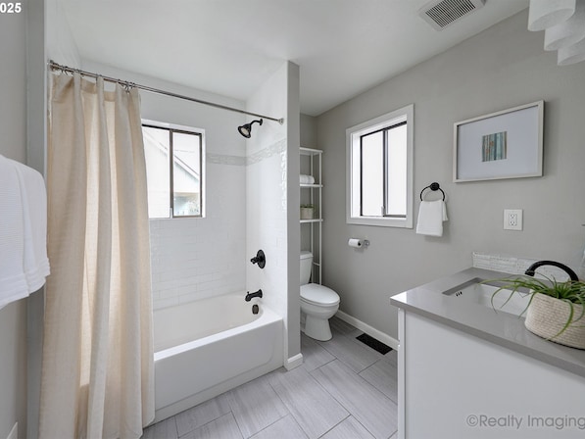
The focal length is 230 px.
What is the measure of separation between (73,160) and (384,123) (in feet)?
7.60

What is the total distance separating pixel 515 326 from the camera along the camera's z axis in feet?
2.61

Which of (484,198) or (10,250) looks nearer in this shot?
(10,250)

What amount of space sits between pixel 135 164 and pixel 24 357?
3.43 feet

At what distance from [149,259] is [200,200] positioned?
3.41 feet

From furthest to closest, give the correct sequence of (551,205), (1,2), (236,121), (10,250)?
(236,121)
(551,205)
(1,2)
(10,250)

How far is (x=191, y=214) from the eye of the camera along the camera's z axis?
2.28m

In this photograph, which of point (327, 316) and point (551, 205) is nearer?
point (551, 205)

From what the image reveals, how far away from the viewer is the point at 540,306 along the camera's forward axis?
73 cm

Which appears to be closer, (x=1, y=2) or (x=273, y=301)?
(x=1, y=2)

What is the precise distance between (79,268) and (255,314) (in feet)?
4.54

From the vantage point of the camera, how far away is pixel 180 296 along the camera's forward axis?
7.10 ft

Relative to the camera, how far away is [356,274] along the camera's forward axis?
248 centimetres

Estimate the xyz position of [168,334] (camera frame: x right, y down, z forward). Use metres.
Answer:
(-1.12, 1.03, 2.05)

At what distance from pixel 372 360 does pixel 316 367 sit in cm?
50

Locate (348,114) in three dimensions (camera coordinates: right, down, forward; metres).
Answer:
(0.61, -1.15, 2.53)

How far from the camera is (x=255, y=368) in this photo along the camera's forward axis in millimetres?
1767

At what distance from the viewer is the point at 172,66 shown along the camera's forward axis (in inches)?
74.3

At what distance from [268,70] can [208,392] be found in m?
2.51

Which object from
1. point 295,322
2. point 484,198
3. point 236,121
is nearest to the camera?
point 484,198

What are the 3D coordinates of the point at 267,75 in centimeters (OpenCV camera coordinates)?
(-23, -128, 205)

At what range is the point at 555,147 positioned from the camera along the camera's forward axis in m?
1.29

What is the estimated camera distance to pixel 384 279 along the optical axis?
7.24ft
